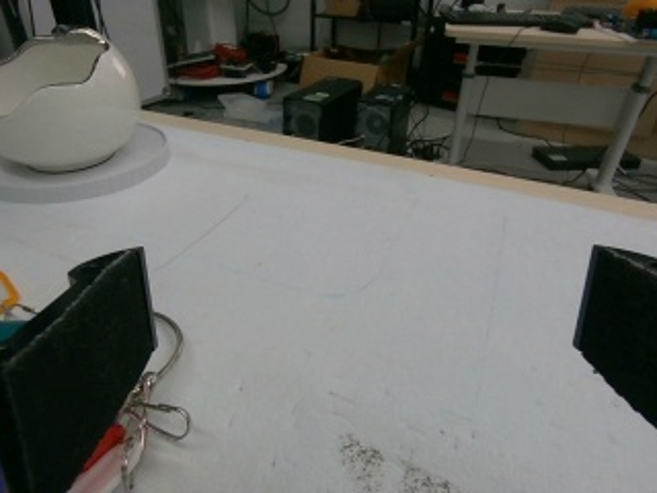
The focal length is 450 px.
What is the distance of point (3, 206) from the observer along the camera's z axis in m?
0.350

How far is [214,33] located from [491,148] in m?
1.909

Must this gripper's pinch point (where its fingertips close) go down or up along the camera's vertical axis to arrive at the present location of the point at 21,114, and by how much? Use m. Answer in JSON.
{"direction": "up", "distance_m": 0.103}

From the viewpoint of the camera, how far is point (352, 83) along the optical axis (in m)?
1.834

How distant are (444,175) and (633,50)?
3.333 feet

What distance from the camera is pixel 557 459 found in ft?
0.623

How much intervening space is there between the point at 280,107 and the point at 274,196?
2.455m

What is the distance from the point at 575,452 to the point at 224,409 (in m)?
0.154

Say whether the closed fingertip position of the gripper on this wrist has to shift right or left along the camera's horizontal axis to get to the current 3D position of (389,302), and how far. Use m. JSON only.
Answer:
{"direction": "right", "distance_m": 0.030}

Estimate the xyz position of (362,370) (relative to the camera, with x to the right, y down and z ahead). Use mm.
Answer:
(17, 62, 225)

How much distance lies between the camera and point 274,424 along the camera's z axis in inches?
7.79

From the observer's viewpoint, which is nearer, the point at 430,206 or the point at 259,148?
the point at 430,206

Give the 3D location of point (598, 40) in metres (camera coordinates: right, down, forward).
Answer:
(0.674, -0.516, 1.124)

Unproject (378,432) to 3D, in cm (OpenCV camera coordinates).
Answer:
(2.2, 8.2, 19.6)

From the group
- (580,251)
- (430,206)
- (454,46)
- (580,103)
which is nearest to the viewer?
(580,251)

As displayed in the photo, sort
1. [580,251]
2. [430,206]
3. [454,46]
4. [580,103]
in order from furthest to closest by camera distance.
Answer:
[454,46], [580,103], [430,206], [580,251]

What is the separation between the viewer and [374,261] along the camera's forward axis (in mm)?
302

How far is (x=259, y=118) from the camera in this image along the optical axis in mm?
2510

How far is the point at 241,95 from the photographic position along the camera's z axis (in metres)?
2.810

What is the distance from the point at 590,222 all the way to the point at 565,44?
102.2cm

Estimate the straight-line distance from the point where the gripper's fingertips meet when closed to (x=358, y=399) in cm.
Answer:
11.8

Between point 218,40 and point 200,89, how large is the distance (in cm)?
42.7

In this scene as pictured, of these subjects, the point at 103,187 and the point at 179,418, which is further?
the point at 103,187

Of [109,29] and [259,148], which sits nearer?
[259,148]

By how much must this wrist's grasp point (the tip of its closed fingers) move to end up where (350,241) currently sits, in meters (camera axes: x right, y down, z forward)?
(0.009, -0.010, 0.209)

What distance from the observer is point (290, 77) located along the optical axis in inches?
122.68

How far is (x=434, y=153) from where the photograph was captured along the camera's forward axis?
81.84 inches
